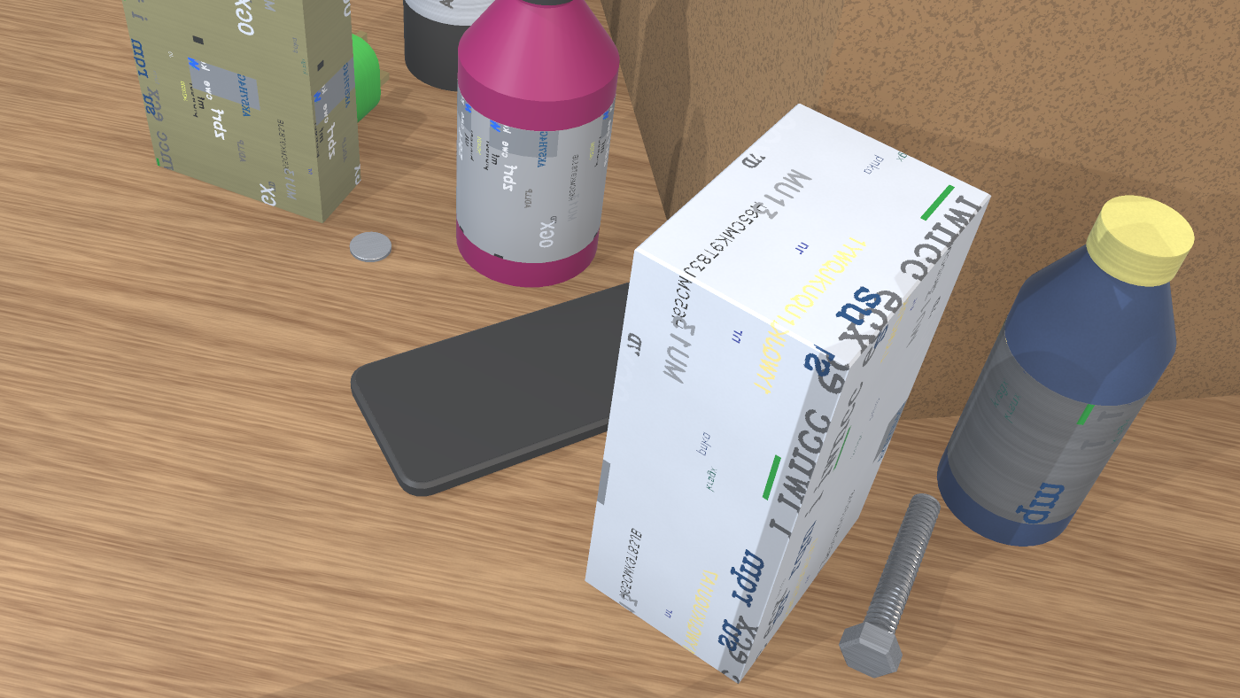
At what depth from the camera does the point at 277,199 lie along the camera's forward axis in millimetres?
573

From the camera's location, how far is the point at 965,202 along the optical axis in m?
0.365

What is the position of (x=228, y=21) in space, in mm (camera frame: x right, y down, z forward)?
(-160, -134, 510)

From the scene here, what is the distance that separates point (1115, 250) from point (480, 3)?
0.345 metres

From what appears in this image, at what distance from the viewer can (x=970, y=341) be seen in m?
0.496

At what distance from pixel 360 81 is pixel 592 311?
0.170 metres

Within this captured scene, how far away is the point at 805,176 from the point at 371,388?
21.4 centimetres

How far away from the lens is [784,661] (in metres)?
0.443

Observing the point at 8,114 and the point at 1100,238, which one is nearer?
the point at 1100,238

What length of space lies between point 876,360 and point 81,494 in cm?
29.8

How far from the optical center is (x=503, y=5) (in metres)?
0.485

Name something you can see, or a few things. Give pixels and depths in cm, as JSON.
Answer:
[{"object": "phone", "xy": [495, 392], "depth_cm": 50.3}, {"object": "bolt", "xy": [891, 594], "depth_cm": 44.9}]

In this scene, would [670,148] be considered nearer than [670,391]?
No

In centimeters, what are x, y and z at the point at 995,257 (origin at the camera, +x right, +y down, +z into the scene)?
(13.9, -3.4, 46.2)

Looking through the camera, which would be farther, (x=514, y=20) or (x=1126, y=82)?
(x=514, y=20)

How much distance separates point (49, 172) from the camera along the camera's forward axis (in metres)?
0.578

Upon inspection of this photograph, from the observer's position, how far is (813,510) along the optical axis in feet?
1.252

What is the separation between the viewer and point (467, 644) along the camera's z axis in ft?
1.425
